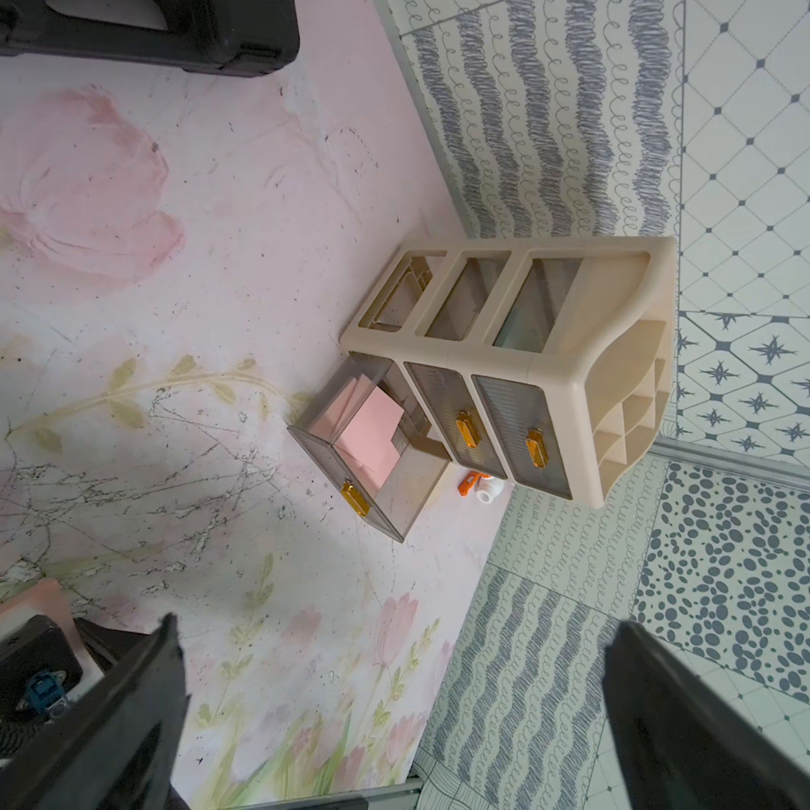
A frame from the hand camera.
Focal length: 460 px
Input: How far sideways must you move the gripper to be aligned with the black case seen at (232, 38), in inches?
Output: I'd say 4.1 inches to the left.
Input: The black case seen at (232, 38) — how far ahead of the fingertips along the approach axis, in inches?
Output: Roughly 11.3 inches ahead of the tips.
